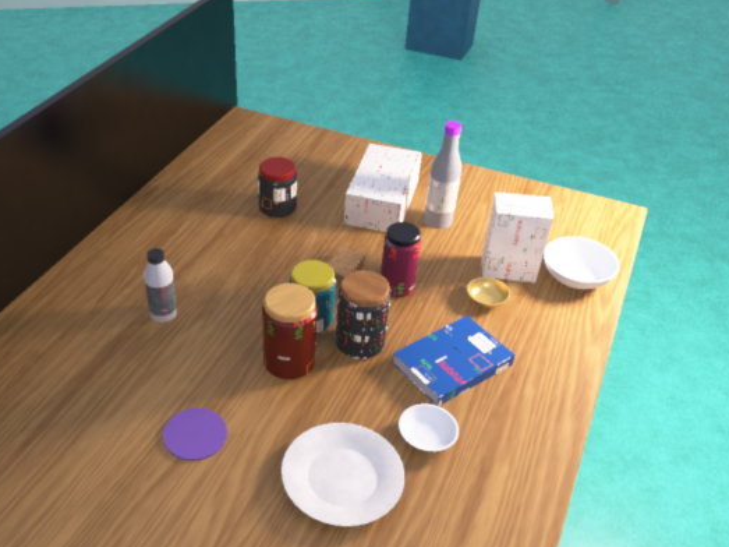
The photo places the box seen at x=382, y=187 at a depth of 1.6 metres.
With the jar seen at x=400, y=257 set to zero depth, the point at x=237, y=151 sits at 0.4 metres.
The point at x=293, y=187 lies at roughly 1.6 metres from the camera.
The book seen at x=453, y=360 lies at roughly 1.3 metres from the camera.
